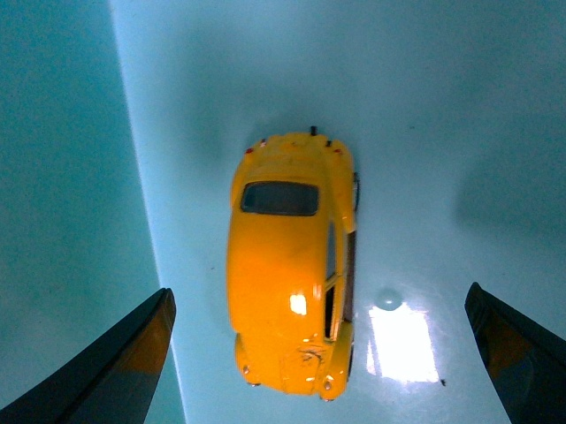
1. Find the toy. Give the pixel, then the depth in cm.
x=291, y=260, 10.3 cm
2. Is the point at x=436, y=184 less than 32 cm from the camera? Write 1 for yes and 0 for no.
1
